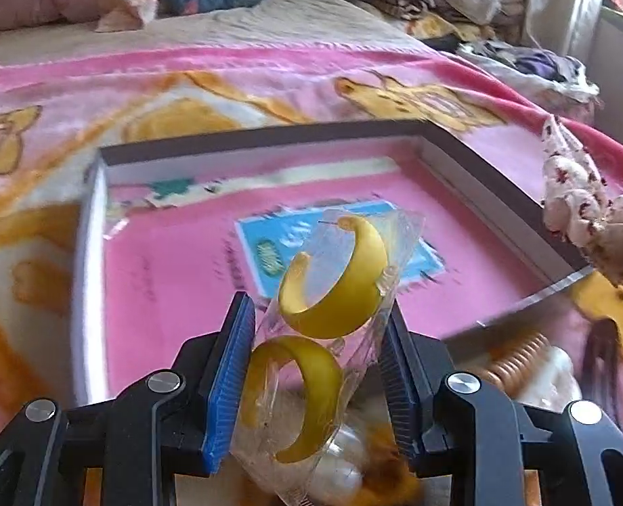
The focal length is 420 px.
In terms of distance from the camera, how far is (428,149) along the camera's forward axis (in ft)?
1.26

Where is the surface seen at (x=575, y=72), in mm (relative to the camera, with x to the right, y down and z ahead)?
(975, -631, 1197)

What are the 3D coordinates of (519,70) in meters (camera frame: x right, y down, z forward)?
(0.721, -0.609, 1.210)

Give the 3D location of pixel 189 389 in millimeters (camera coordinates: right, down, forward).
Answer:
(-25, 29, 81)

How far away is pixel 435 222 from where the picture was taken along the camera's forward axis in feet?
1.03

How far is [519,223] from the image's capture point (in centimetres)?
29.4

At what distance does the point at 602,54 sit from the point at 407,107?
5.159 feet

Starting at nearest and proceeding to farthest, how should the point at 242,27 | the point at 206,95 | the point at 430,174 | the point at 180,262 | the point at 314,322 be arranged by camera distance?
the point at 314,322
the point at 180,262
the point at 430,174
the point at 206,95
the point at 242,27

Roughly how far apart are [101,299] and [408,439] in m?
0.21

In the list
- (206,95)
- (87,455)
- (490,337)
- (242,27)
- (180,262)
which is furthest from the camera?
(242,27)

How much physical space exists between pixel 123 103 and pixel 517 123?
507 mm

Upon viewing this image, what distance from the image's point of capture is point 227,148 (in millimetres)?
331

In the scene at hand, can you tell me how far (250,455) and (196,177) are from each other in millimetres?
261

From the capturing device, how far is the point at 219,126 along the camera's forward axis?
0.41m

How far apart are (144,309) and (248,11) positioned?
1038mm

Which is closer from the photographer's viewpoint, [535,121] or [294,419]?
[294,419]

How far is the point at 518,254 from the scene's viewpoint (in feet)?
0.95

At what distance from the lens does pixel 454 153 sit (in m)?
0.36

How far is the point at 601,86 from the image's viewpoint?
54.27 inches

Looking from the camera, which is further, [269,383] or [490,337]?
[490,337]

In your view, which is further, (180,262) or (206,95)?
(206,95)

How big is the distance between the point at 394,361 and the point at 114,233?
240 mm

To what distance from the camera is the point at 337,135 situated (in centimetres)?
36.1
